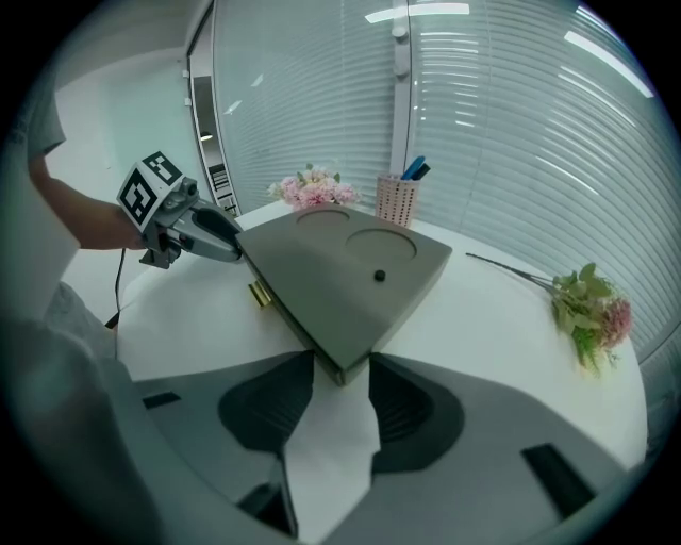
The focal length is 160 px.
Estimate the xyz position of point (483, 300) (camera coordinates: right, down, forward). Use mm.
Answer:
(186, 40, 168)

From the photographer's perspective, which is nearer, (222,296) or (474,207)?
(222,296)

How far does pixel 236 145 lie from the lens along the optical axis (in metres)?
0.64

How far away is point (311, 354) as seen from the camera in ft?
0.35

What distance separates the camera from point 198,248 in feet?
0.57

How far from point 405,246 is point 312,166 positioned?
0.977 ft

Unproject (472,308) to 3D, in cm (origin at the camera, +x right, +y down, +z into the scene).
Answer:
(16.0, 4.7, 16.1)

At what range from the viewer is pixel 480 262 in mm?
230

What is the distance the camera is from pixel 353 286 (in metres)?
0.13

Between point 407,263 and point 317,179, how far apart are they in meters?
0.27

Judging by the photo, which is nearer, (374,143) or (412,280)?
(412,280)

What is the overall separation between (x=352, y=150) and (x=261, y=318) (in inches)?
17.29

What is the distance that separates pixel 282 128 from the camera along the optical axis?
43.8cm

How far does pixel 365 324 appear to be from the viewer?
0.10 m

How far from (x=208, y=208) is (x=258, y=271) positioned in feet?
0.57

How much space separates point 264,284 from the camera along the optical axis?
0.15 metres

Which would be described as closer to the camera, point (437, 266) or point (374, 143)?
point (437, 266)
